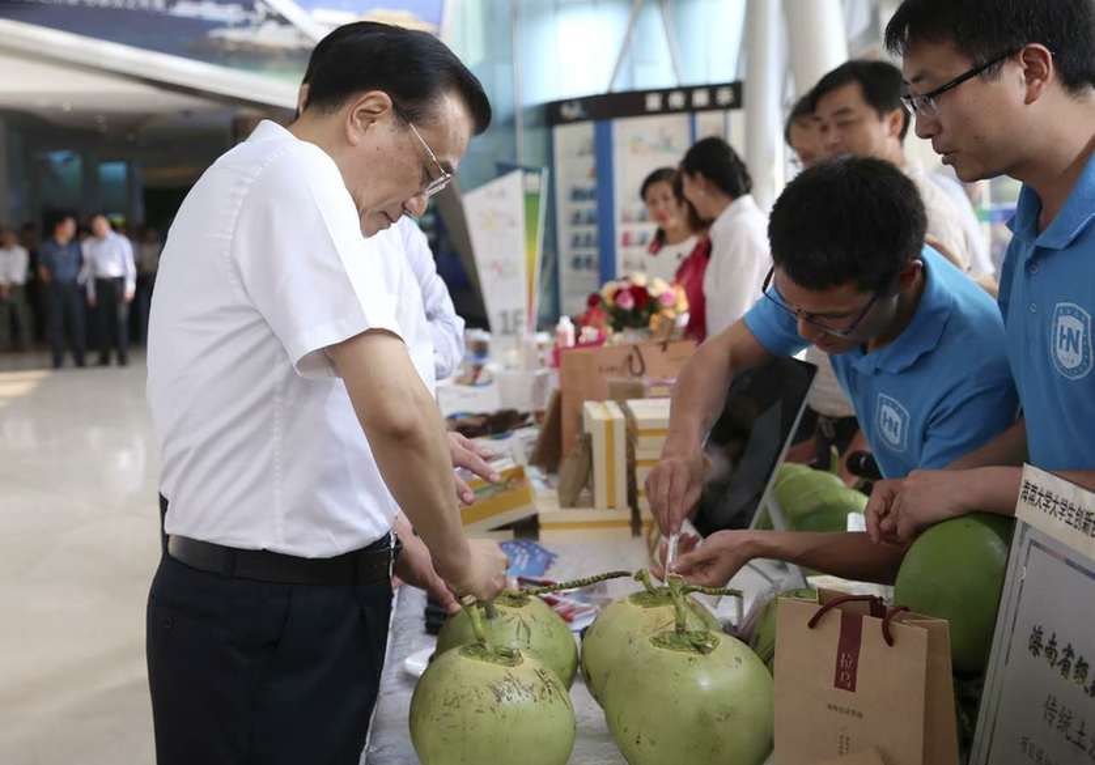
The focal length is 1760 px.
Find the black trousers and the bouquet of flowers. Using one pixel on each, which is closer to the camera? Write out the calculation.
Black trousers: at (262, 668), depth ≈ 203.9 cm
Bouquet of flowers: at (636, 306), depth ≈ 472.2 cm
Comparison: 203.9 < 472.2
Closer to the camera: black trousers
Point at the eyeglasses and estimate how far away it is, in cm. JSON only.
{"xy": [814, 318], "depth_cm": 233.9}
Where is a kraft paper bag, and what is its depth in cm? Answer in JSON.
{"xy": [607, 368], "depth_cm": 370.0}
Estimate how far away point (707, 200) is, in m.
4.818
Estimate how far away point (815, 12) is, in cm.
653.6
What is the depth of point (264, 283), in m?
1.911
